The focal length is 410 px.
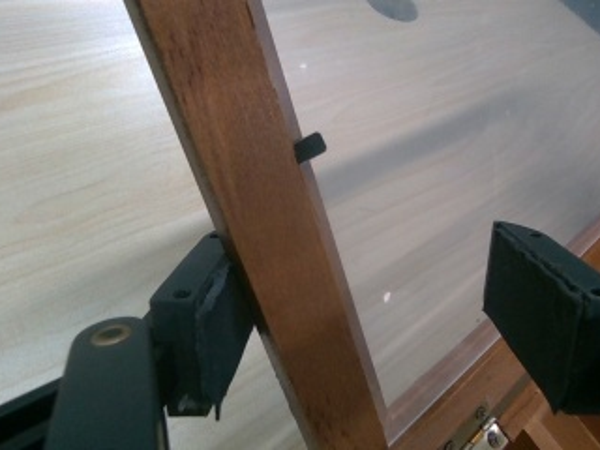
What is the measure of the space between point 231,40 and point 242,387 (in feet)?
0.440

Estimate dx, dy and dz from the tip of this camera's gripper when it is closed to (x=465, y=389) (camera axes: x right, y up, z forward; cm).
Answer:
(3.7, -4.7, 1.9)

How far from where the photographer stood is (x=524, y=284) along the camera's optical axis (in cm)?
7.6

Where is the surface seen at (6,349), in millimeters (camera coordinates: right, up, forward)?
(-103, -44, 151)

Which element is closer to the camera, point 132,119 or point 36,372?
point 36,372

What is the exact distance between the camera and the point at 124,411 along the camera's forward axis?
50mm

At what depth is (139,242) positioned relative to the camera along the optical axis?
0.182 meters

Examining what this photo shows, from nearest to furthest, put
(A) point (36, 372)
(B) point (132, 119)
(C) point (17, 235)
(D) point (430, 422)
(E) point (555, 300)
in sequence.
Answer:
(E) point (555, 300), (D) point (430, 422), (A) point (36, 372), (C) point (17, 235), (B) point (132, 119)

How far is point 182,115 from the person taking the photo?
6.5cm

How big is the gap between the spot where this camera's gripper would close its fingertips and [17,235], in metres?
0.145

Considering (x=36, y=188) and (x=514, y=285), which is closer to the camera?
(x=514, y=285)

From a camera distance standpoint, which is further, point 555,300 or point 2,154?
point 2,154

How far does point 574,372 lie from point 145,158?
0.194m

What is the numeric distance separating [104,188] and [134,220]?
0.022m

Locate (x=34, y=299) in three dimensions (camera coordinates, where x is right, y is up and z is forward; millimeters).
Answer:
(-100, -28, 162)

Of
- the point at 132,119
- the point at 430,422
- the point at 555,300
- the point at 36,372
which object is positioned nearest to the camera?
the point at 555,300

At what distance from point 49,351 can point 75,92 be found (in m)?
0.130

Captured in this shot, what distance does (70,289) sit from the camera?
0.166 metres

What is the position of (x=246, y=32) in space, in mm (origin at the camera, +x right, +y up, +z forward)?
(-9, 31, 67)

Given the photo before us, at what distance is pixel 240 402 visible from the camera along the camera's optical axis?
159mm

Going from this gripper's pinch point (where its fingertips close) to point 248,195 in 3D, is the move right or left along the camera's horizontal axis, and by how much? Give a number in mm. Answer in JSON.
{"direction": "left", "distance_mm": 27}

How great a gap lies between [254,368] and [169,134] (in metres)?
0.126

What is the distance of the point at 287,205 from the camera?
2.90 inches

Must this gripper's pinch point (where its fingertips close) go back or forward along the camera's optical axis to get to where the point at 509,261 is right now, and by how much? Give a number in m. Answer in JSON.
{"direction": "back", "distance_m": 0.032}

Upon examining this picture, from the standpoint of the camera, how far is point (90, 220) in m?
0.182

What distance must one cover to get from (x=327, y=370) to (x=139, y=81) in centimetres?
20.3

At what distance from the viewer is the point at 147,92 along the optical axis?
0.741ft
